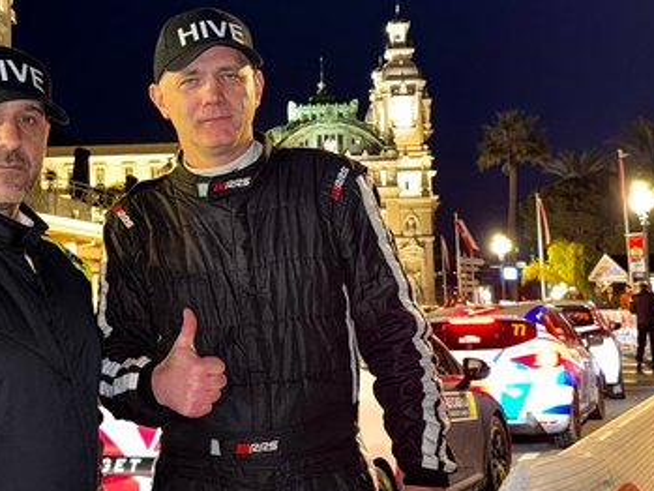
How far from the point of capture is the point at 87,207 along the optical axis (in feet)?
99.3

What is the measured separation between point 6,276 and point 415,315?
1364 millimetres

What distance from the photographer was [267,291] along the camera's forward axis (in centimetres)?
301

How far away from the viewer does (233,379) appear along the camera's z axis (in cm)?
294

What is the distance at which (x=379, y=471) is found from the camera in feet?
21.2

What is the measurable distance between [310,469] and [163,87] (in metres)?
1.36

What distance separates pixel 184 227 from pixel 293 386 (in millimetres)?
629

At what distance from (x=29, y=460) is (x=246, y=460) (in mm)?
780

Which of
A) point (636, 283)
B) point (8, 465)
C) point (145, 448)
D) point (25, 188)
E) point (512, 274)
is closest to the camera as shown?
point (8, 465)

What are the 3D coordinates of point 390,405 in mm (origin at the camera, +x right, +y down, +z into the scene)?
(197, 515, 3133)

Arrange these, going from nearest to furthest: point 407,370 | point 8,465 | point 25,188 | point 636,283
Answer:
point 8,465
point 25,188
point 407,370
point 636,283

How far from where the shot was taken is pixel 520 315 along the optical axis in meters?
11.8

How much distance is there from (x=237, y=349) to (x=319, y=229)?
1.54ft

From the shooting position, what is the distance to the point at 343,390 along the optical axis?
3.06 metres

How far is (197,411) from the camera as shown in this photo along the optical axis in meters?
2.69

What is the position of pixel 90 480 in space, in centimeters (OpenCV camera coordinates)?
(-64, 63, 252)

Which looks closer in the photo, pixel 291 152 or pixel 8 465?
pixel 8 465

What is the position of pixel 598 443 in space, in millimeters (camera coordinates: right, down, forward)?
(585, 429, 2190)

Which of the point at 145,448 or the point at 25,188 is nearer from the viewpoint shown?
the point at 25,188

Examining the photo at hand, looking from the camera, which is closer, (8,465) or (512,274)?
(8,465)

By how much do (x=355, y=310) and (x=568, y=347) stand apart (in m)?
9.45

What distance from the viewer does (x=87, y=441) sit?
2.51 m

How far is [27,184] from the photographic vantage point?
2.64 meters
